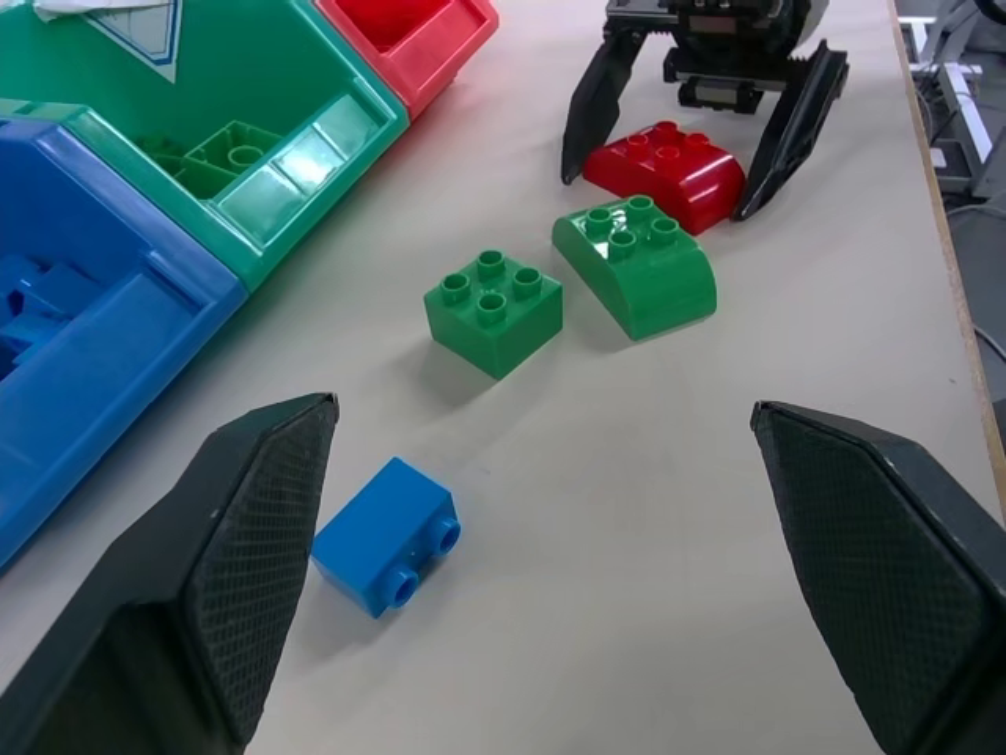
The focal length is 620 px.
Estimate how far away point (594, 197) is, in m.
0.26
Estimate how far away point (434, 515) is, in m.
0.15
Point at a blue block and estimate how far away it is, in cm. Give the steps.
Position in the image: (385, 538)
Endpoints: (341, 590), (438, 483)
Apparent span = √((438 - 341)² + (590 - 483)²) = 144 px
True span ≈ 3.3 cm
Distance = focal length × true span / apparent span = 620 × 3.3 / 144 = 14.2 cm
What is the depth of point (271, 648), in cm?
7.4
